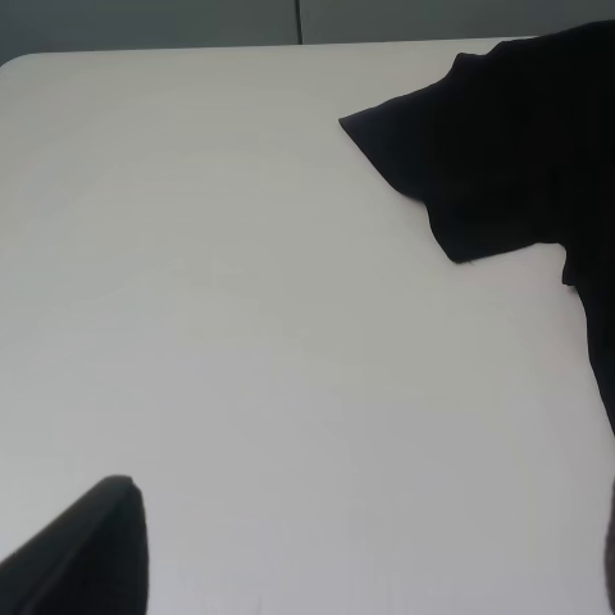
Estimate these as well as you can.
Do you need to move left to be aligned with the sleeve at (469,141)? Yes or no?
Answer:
No.
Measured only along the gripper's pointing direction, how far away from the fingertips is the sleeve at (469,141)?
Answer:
0.436 metres.
